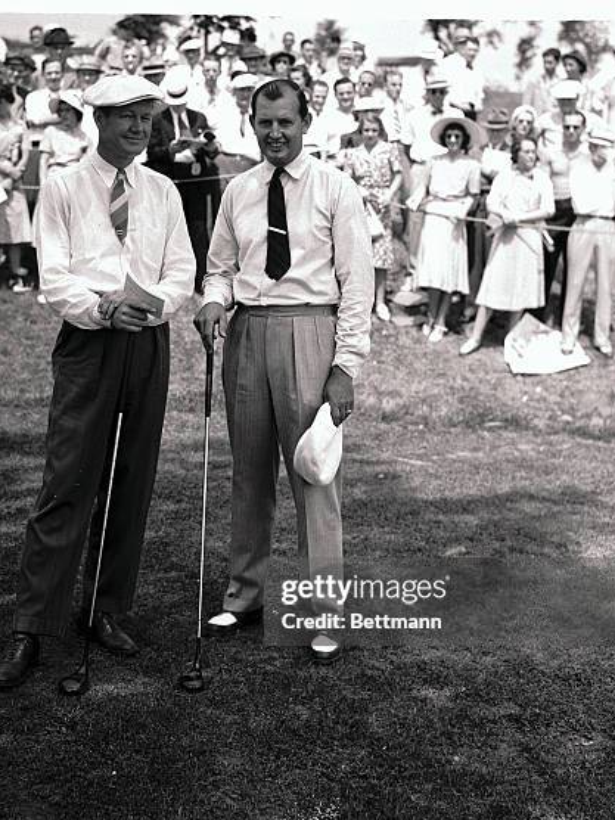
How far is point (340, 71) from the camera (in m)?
9.766
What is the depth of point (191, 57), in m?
9.148
